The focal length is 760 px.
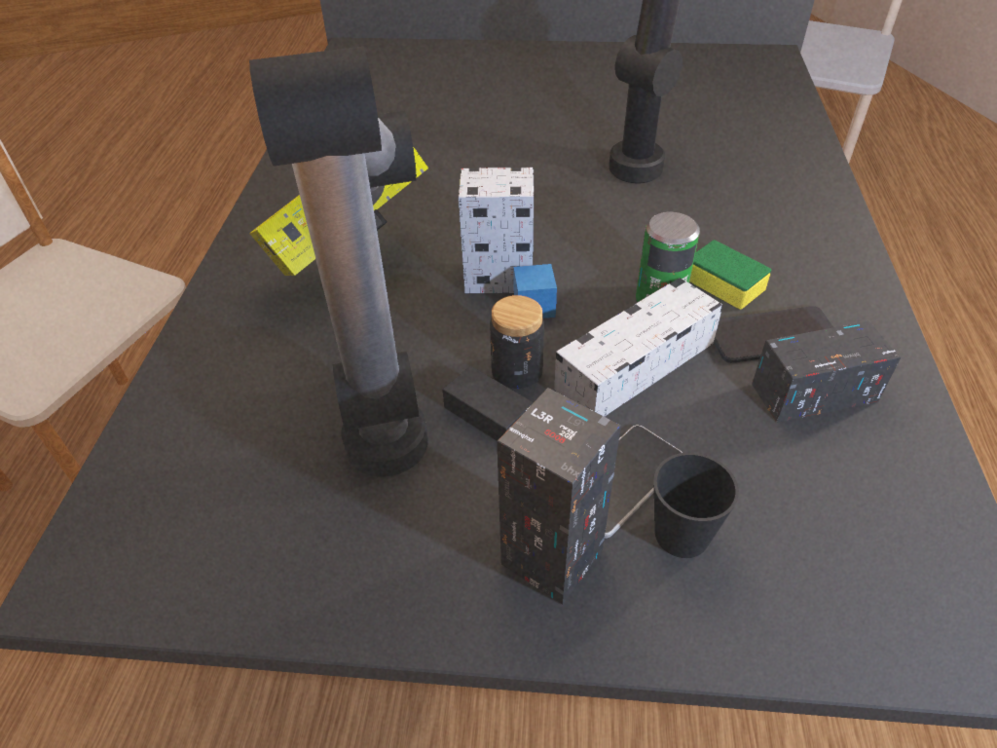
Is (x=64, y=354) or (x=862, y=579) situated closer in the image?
(x=862, y=579)

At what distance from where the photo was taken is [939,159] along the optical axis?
108.02 inches

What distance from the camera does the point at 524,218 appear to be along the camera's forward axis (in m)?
0.952

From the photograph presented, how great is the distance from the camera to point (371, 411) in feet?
2.510

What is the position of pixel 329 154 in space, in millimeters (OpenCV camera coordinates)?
(-119, -155, 533)

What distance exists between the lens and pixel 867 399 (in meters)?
0.881

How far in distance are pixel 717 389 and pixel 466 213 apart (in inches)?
14.77

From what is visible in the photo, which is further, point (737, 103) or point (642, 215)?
point (737, 103)

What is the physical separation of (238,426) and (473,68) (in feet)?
3.178

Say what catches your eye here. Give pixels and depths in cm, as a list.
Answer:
- cup (692, 497): 76.9 cm
- jar (517, 341): 85.4 cm

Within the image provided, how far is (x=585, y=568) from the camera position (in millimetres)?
734

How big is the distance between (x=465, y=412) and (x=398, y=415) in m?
0.112

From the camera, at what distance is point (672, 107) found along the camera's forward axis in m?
1.398

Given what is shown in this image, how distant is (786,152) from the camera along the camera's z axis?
1281 millimetres

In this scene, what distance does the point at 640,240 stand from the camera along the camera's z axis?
1119 millimetres

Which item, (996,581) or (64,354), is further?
(64,354)

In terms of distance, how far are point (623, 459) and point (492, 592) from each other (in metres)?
0.210

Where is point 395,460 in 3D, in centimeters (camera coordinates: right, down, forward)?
(-11.0, 9.2, 80.9)
